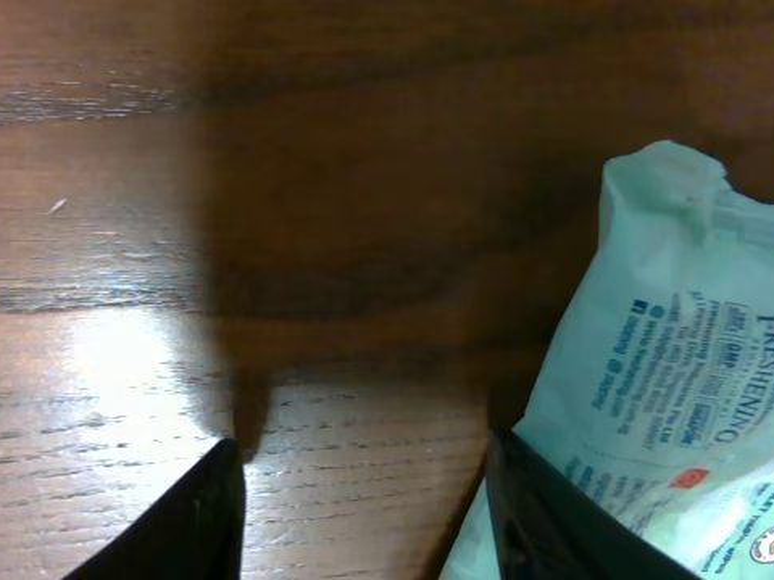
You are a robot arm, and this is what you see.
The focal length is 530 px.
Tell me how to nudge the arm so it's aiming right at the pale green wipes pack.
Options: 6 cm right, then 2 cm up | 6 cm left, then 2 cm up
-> 6 cm right, then 2 cm up
